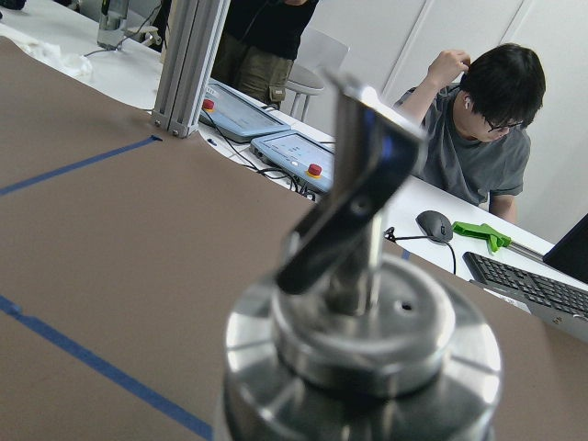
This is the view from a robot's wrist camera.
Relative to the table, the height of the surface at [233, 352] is 0.159 metres.
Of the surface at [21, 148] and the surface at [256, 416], the surface at [21, 148] is lower.
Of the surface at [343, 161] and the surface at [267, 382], the surface at [267, 382] is lower.
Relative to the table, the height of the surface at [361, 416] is 0.174 metres.
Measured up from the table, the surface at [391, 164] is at 0.241 metres.
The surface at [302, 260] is 0.199 metres above the table.
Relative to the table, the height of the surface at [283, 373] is 0.166 metres.
